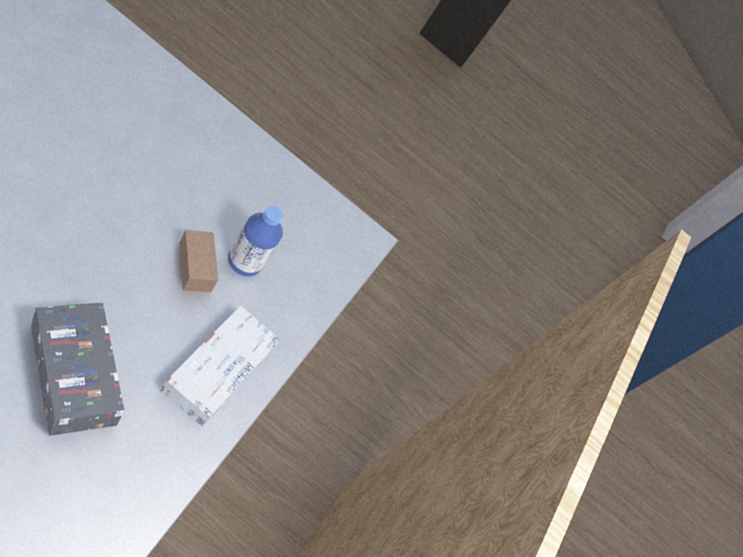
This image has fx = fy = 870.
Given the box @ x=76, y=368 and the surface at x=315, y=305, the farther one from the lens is the surface at x=315, y=305.
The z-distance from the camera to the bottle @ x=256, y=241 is 1.4 meters.
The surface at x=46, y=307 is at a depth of 1.3 meters.
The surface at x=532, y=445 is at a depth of 1.3 meters.
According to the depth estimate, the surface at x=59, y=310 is 1.3 meters from the camera.
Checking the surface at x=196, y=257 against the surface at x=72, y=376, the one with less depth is the surface at x=72, y=376.
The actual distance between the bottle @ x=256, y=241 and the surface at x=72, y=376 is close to 0.4 meters.
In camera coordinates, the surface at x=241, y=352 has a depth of 1.4 meters.
